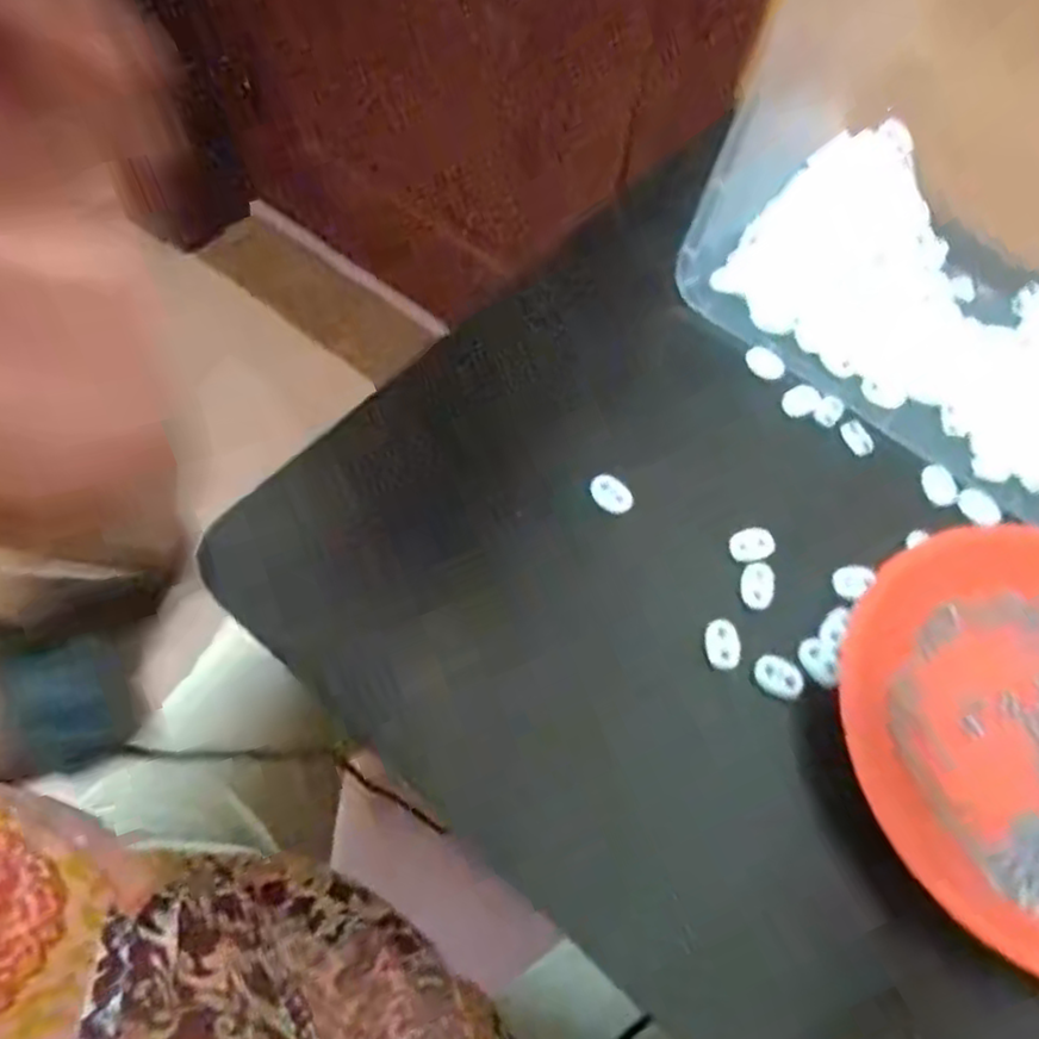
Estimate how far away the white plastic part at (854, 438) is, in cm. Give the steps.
Opposite edges: (845, 422), (868, 454)
True size ≈ 2.2 cm
Apparent size = √((868 - 845)² + (454 - 422)²) = 39 px
Focal length ≈ 790 px
Depth = focal length × true size / apparent size = 790 × 2.2 / 39 = 44.6 cm
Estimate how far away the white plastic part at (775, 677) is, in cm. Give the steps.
Opposite edges: (753, 677), (804, 677)
True size ≈ 2.3 cm
Apparent size = 804 - 753 = 51 px
Depth = focal length × true size / apparent size = 790 × 2.3 / 51 = 35.6 cm
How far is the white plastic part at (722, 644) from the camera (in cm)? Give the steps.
Opposite edges: (722, 618), (722, 671)
True size ≈ 2.5 cm
Apparent size = 671 - 618 = 53 px
Depth = focal length × true size / apparent size = 790 × 2.5 / 53 = 37.3 cm
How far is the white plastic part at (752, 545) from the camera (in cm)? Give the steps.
Opposite edges: (728, 545), (776, 545)
True size ≈ 2.4 cm
Apparent size = 776 - 728 = 48 px
Depth = focal length × true size / apparent size = 790 × 2.4 / 48 = 39.5 cm
